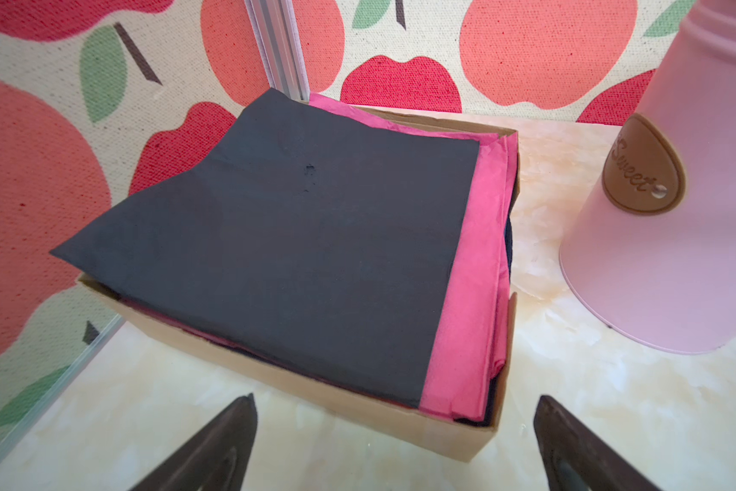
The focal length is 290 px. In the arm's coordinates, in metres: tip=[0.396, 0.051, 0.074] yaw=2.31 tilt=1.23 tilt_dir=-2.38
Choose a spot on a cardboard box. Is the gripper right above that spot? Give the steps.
Cardboard box: pixel (390, 416)
Spot straight below the gripper: (393, 429)
Error right in the picture ≈ -0.002 m
Error up in the picture ≈ 0.006 m
Picture right, in the arm's axes = (cos(yaw), sin(yaw)) = (cos(2.31), sin(2.31)) = (-0.674, 0.739)
Picture up, in the arm's axes = (-sin(yaw), cos(yaw)) = (-0.739, -0.674)
Move = error right × picture right + error up × picture up = -0.002 × (-0.674, 0.739) + 0.006 × (-0.739, -0.674) = (-0.003, -0.006) m
New position = tip + move = (0.396, 0.051) + (-0.003, -0.006) = (0.393, 0.045) m
Length of the move = √((-0.003)² + (-0.006)²) = 0.007 m
Lined up (within 0.02 m)? 0.007 < 0.02, so yes
